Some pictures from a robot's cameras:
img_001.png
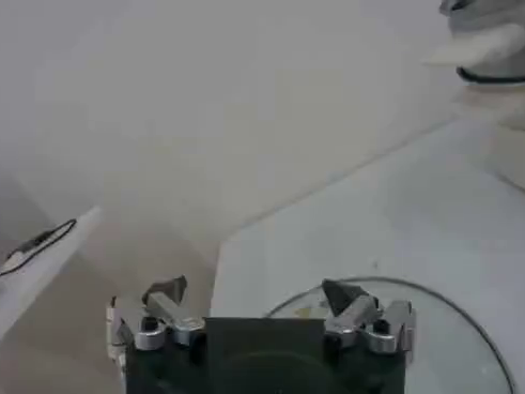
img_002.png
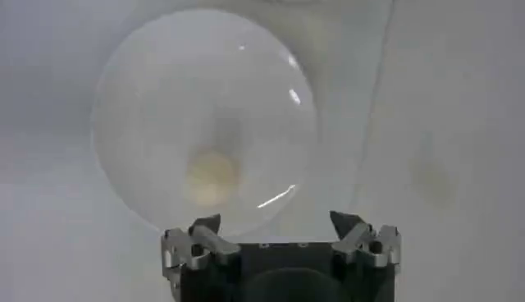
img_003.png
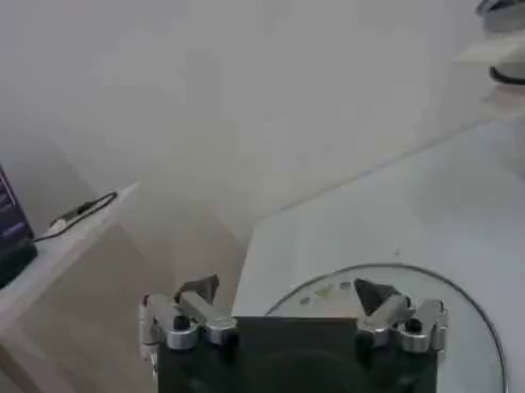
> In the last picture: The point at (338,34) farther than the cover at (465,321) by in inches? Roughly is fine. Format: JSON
{"estimate_in": 11}
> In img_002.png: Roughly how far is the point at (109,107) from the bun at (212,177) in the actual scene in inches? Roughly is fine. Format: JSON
{"estimate_in": 6}
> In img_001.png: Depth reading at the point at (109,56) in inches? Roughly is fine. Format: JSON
{"estimate_in": 24}
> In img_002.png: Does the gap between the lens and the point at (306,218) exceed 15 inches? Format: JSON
{"estimate": true}
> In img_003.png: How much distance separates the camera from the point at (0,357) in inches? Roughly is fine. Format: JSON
{"estimate_in": 44}
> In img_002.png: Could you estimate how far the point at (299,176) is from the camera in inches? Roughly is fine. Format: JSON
{"estimate_in": 18}
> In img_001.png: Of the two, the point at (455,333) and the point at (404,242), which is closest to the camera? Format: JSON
{"estimate": "point at (455,333)"}
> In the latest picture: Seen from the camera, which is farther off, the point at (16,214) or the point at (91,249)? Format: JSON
{"estimate": "point at (91,249)"}
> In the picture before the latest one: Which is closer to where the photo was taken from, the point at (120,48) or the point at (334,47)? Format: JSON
{"estimate": "point at (120,48)"}
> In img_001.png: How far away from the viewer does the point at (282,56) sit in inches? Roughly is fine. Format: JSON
{"estimate_in": 24}
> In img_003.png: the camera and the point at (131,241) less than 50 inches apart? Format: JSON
{"estimate": true}
